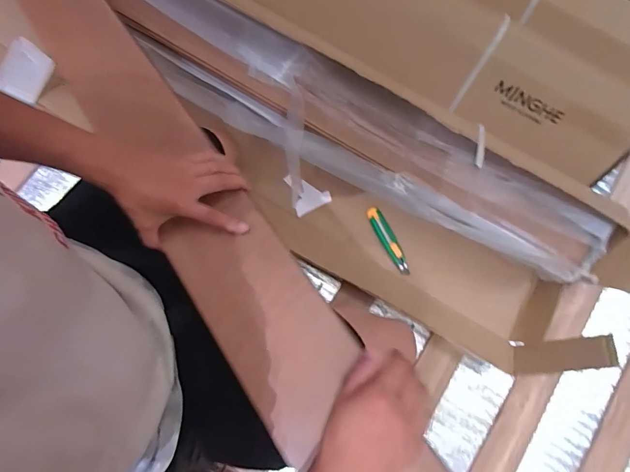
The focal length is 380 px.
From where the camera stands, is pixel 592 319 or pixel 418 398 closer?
pixel 418 398

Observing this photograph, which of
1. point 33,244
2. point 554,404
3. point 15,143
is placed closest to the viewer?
point 33,244

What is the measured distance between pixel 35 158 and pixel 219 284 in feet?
0.835

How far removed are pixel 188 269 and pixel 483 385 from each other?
2.208 ft

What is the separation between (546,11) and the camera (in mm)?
775

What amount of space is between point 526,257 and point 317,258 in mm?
400

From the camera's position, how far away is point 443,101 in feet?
2.540

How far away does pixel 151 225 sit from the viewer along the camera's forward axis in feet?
1.618

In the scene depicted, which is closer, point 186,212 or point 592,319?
point 186,212

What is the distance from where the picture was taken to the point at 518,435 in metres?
0.795

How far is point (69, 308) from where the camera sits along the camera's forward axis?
330 millimetres

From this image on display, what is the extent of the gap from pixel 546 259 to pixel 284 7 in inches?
31.11

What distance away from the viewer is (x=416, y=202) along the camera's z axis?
72.4 centimetres

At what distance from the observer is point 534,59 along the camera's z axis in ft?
2.304

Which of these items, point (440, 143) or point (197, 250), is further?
point (440, 143)

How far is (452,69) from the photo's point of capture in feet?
2.430

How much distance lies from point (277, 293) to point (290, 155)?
0.371 metres

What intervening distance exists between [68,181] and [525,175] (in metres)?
0.803

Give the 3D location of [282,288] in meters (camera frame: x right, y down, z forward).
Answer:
(-0.041, 0.067, 0.483)

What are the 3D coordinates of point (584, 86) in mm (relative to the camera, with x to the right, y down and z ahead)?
(476, -265, 672)

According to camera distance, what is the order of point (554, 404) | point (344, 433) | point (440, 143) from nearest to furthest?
point (344, 433) < point (440, 143) < point (554, 404)

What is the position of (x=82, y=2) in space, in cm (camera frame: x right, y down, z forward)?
(-42.8, -42.9, 69.8)

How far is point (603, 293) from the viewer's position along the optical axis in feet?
2.800
